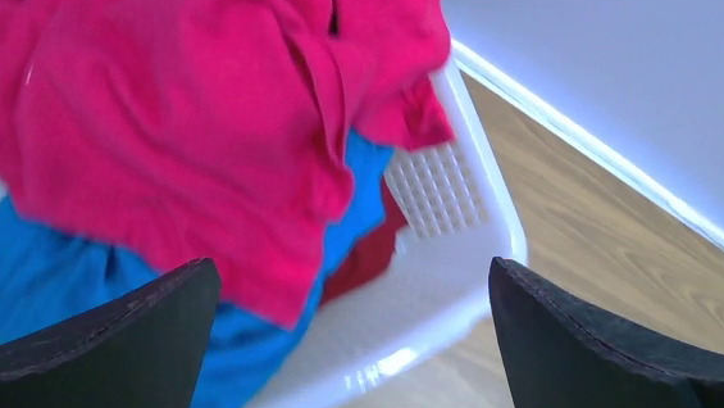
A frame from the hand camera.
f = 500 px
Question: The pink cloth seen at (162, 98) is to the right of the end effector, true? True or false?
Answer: False

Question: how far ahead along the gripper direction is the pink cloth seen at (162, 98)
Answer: Around 9cm forward.

